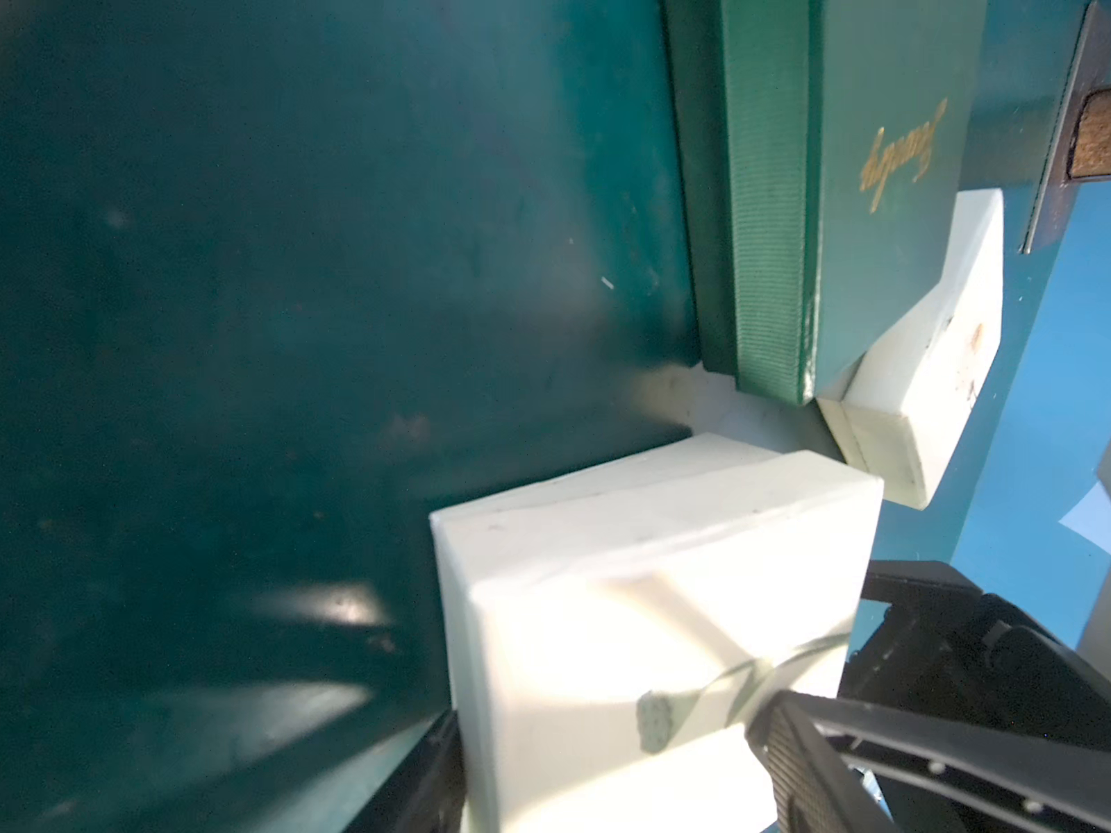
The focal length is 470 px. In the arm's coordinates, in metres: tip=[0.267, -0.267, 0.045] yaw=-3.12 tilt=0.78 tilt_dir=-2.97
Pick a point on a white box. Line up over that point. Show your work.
White box: pixel (650, 588)
Spot straight below the gripper: (622, 707)
Error right in the picture ≈ -0.002 m
Error up in the picture ≈ 0.033 m
Picture right, in the arm's axes = (cos(yaw), sin(yaw)) = (cos(-3.12), sin(-3.12)) = (-1.000, -0.022)
Picture up, in the arm's axes = (-sin(yaw), cos(yaw)) = (0.022, -1.000)
Move = error right * picture right + error up * picture up = -0.002 * (-1.000, -0.022) + 0.033 * (0.022, -1.000) = (0.003, -0.033) m
New position = tip + move = (0.267, -0.267) + (0.003, -0.033) = (0.270, -0.300) m
Length of the move = sqrt(0.003^2 + (-0.033)^2) = 0.033 m
Lined up to begin with (within 0.02 m)? 0.033 >= 0.02, so no
